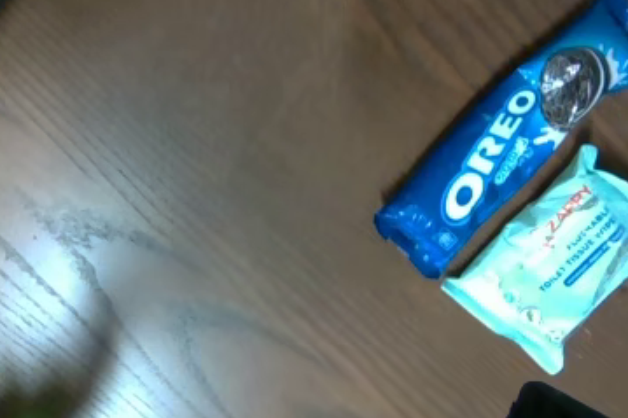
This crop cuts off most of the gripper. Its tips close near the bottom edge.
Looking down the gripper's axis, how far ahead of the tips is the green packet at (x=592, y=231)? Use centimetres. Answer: That'd be 23.6 cm.
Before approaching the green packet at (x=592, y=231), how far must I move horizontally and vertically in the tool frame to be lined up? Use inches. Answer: Shift 8.7 in to the right and 3.6 in down.
